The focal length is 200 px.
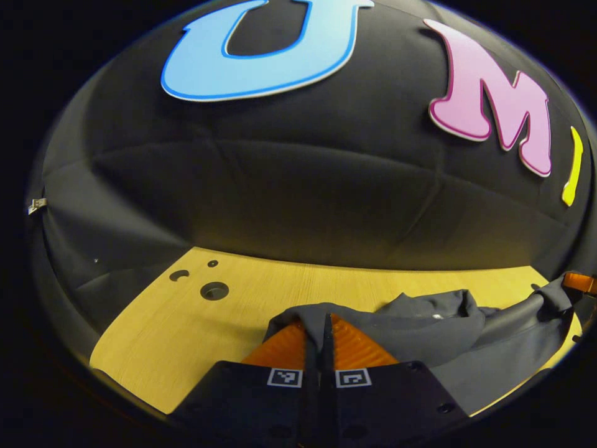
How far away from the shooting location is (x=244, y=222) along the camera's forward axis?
0.360 meters

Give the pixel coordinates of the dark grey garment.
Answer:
(421, 330)

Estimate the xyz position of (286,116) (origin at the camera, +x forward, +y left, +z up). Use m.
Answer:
(0.222, 0.020, 0.157)

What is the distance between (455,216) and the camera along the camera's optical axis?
27.5 centimetres

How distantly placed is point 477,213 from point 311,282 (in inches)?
14.11

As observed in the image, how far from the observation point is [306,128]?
230 millimetres

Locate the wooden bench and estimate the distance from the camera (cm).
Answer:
(185, 324), 23.5 cm

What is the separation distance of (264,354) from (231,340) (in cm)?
20.4

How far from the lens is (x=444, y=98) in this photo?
0.539 feet

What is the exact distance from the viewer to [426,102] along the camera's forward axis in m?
0.178

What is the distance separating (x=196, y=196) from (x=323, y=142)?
246mm

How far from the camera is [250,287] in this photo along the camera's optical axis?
343mm

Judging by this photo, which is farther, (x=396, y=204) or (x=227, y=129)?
(x=396, y=204)

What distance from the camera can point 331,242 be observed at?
36.1cm

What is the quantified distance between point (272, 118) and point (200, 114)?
113mm

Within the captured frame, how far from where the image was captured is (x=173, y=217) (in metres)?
0.376

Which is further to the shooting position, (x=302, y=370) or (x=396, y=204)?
(x=396, y=204)

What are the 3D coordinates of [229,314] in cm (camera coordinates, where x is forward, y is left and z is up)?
(27.7, 11.6, -16.3)

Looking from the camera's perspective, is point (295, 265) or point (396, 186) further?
point (295, 265)
